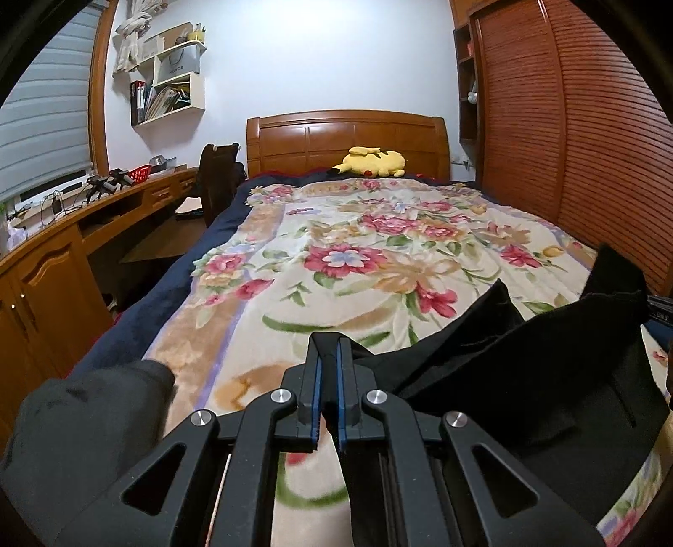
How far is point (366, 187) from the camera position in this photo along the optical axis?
1353 millimetres

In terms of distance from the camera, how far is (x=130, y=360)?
0.336 meters

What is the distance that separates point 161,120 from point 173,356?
1891 millimetres

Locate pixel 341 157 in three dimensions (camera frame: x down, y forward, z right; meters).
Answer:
(-0.822, 1.576, 0.082)

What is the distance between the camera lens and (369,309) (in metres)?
0.449

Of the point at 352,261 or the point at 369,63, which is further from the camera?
the point at 369,63

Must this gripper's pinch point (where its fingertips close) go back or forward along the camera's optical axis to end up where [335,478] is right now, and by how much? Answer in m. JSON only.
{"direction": "forward", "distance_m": 0.075}

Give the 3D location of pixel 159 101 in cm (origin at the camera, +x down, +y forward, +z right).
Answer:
(-127.1, 119.9, -119.2)

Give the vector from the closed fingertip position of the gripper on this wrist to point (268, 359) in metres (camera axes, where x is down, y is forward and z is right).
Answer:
(0.075, 0.223, -0.086)

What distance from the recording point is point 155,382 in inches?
10.27

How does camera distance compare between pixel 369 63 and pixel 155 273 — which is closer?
pixel 155 273

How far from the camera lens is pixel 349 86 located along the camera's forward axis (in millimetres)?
1439

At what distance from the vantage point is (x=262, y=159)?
1.574m

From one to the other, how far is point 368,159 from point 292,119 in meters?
0.608

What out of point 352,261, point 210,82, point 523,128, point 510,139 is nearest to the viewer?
point 352,261

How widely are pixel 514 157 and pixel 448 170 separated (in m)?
0.630

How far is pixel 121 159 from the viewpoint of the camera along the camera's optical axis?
121.1cm

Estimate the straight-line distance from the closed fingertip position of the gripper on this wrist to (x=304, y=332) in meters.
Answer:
0.277

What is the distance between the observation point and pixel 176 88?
1.180 meters

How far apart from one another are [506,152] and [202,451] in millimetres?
1673

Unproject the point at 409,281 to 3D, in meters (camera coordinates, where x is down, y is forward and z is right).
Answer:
(-0.002, 0.526, 0.167)

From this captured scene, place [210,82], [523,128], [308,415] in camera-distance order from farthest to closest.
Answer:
[210,82]
[523,128]
[308,415]

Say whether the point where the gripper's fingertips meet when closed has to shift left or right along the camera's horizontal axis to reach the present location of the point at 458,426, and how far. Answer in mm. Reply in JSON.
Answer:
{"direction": "right", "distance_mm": 37}

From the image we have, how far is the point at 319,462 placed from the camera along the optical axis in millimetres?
222

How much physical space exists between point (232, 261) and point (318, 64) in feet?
5.332

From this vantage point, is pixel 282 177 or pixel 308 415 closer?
pixel 308 415

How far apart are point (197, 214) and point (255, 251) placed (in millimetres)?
792
